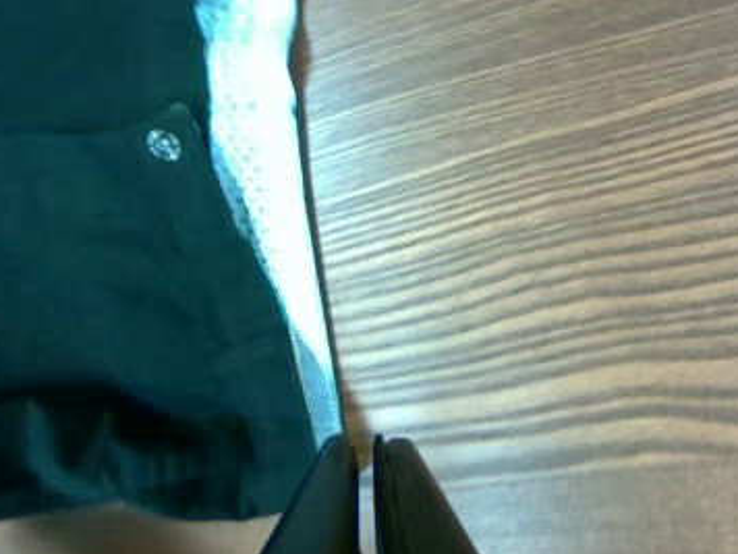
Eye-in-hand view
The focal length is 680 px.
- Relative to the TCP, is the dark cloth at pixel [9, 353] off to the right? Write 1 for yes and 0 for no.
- 0
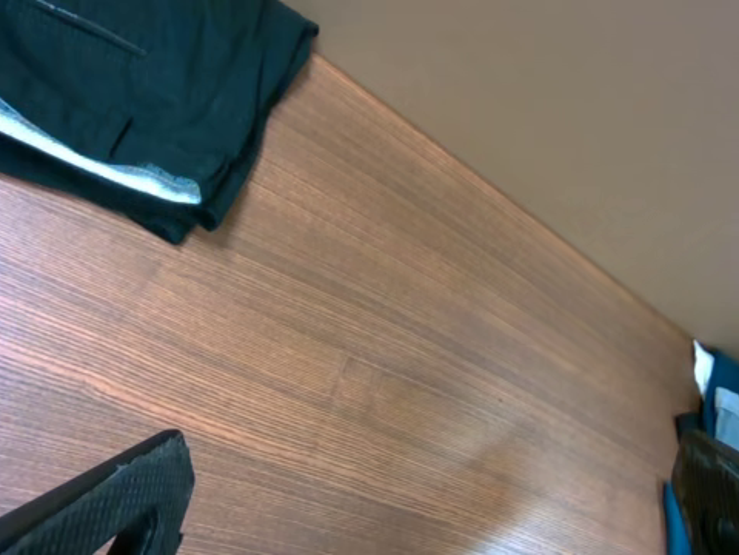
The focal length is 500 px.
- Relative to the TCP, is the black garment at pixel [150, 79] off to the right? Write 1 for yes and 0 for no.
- 0
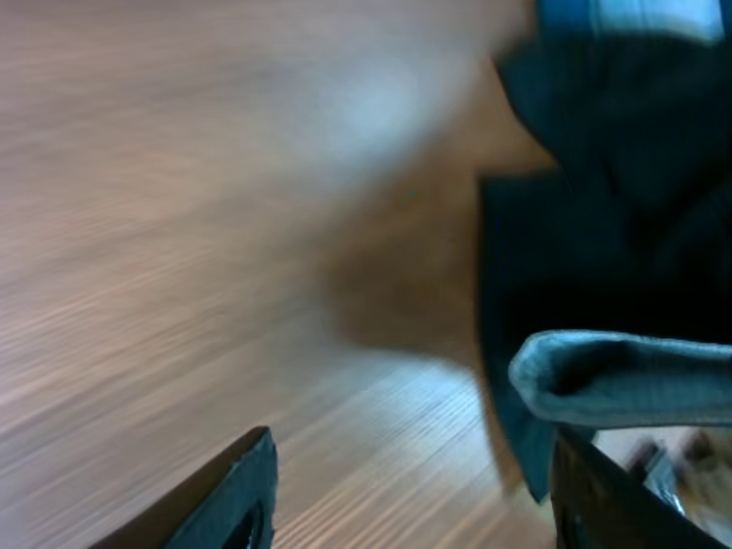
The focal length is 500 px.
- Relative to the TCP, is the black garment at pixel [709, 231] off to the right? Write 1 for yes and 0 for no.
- 1
